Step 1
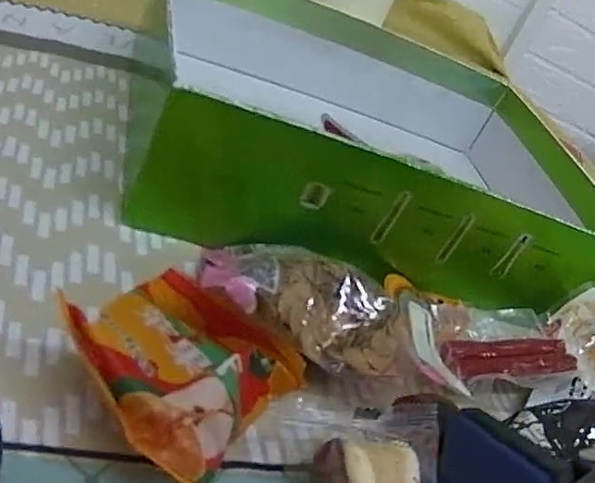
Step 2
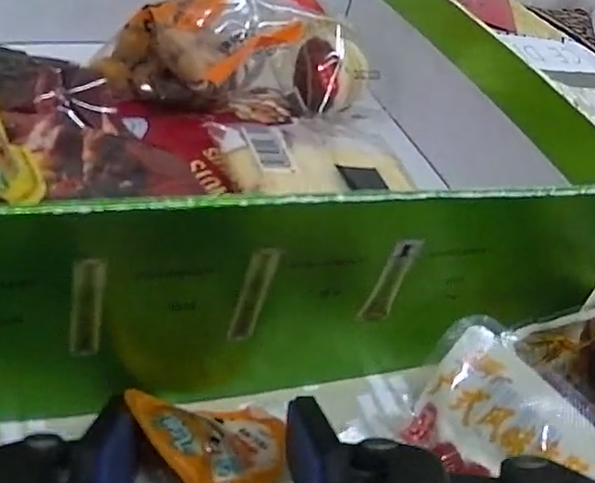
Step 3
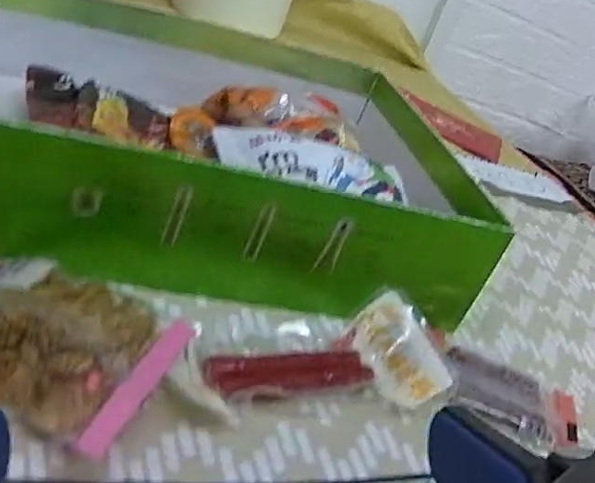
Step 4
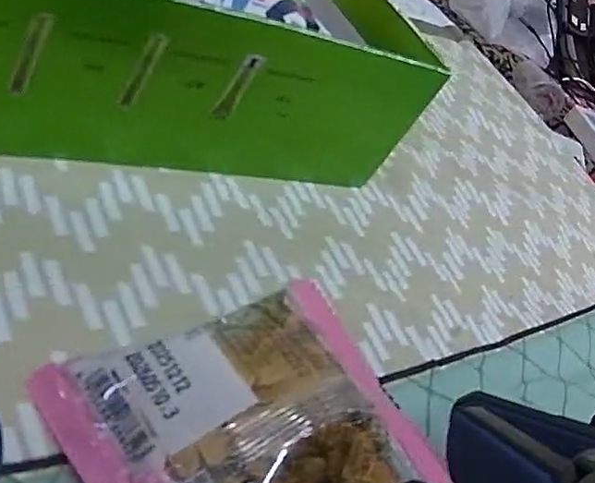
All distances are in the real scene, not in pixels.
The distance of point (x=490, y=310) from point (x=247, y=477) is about 6.9 inches.
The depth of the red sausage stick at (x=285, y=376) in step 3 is 10.8 inches.
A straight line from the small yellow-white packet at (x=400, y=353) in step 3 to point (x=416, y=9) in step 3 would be 28.2 inches long.
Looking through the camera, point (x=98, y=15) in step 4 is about 7.1 inches away.
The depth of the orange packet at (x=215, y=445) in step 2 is 5.8 inches.
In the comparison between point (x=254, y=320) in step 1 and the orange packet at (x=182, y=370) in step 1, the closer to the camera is the orange packet at (x=182, y=370) in step 1.
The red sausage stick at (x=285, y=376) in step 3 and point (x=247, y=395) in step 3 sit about 0.8 inches from each other.
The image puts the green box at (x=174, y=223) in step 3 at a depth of 11.1 inches.
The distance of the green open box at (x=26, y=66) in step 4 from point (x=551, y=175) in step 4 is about 15.0 inches.
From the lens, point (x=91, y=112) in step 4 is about 8.3 inches away.
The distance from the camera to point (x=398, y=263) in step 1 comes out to 12.7 inches.
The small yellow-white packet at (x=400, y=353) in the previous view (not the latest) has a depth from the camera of 12.0 inches.
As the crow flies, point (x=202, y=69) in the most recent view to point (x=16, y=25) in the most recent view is 2.5 inches.
